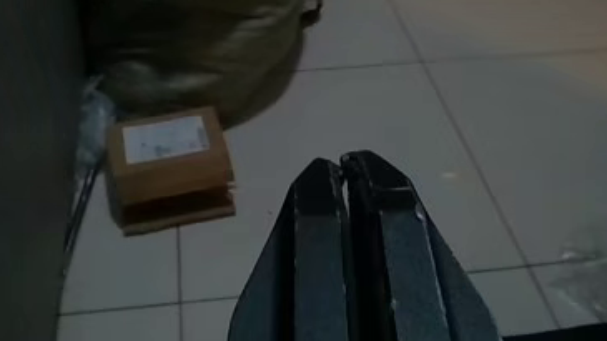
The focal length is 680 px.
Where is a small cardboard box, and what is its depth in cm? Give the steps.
Position in the image: (167, 163)
Edges: (158, 116), (178, 224)
Span in pixels = sqrt((178 - 158)^2 + (224 - 116)^2) = 110 px
Real span: about 19.5 cm
Distance from the camera = focal length * real span / span in pixels = 680 * 19.5 / 110 = 120.5 cm
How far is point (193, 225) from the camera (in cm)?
116.6
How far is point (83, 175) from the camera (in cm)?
122.3
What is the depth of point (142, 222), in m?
1.159
